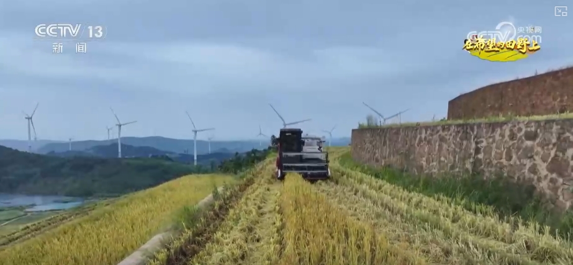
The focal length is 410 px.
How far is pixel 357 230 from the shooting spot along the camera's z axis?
6094 millimetres

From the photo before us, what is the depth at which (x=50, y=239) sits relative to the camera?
29.6 feet

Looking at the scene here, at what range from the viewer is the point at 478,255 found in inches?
198

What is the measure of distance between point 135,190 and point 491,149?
19.0 meters

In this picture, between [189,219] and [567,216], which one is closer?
[567,216]

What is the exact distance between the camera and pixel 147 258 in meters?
5.82

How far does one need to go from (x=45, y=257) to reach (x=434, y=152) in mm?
11043

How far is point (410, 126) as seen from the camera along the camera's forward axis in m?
16.3

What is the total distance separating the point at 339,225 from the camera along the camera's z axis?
21.1 feet

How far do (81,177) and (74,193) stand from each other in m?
2.75

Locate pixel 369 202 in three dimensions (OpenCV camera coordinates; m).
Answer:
(1.86, 1.56, 9.13)

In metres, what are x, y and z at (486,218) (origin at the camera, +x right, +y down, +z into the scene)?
(3.47, 1.49, 7.09)

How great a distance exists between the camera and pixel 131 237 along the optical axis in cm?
756

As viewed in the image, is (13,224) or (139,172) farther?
(139,172)

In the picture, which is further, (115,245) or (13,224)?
(13,224)

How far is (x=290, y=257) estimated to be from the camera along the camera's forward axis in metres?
4.95

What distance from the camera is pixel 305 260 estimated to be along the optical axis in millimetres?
4980

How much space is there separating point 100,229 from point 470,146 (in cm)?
939

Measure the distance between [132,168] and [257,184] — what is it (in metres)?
20.3

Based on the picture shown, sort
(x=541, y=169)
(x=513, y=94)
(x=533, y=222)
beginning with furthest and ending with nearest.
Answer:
1. (x=513, y=94)
2. (x=541, y=169)
3. (x=533, y=222)

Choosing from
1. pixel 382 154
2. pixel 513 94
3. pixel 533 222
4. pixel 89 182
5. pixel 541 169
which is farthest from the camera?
pixel 89 182

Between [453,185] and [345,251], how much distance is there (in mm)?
6463

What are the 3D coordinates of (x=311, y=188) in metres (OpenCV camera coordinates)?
(0.76, 1.66, 12.15)
